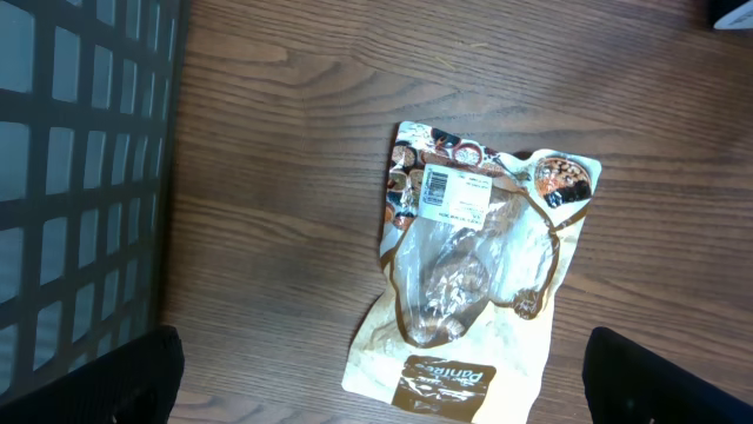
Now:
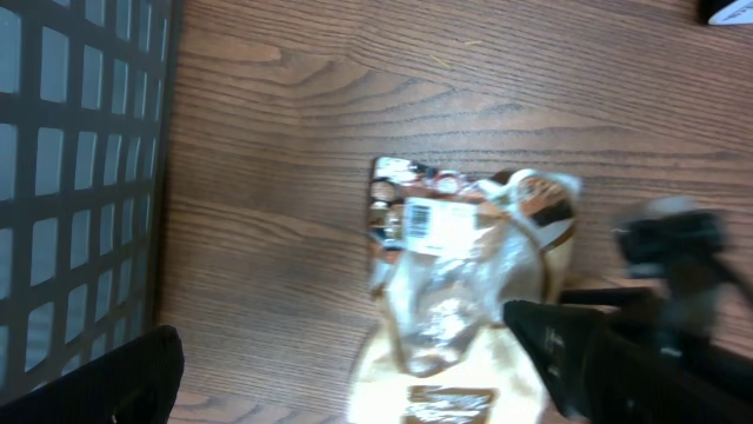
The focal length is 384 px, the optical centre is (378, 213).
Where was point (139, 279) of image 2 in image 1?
[144, 278]
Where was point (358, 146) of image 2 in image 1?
[362, 147]
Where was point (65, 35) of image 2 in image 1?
[77, 35]
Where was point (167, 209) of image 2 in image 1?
[173, 208]
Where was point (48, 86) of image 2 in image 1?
[60, 86]
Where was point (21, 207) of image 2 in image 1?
[32, 207]
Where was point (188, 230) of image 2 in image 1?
[193, 230]
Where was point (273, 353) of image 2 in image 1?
[276, 353]
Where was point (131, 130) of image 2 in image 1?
[138, 129]
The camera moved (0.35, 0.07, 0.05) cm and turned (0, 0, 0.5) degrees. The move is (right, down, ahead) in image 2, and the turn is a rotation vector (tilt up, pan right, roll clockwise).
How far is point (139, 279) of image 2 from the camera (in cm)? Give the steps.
In image 1: (144, 278)
Lens distortion: small
Without the rotation = (144, 278) rotated by (0, 0, -0.5) degrees = (145, 280)
Disparity in x = 145 - 139 = 6 px, too small to triangulate
Depth by eye ~ 26.5 cm
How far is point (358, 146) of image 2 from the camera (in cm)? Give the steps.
In image 1: (362, 147)
Lens distortion: small
Without the rotation = (362, 147) rotated by (0, 0, -0.5) degrees = (361, 147)
Disparity in x = 361 - 358 = 3 px, too small to triangulate
Depth by eye ~ 29.4 cm
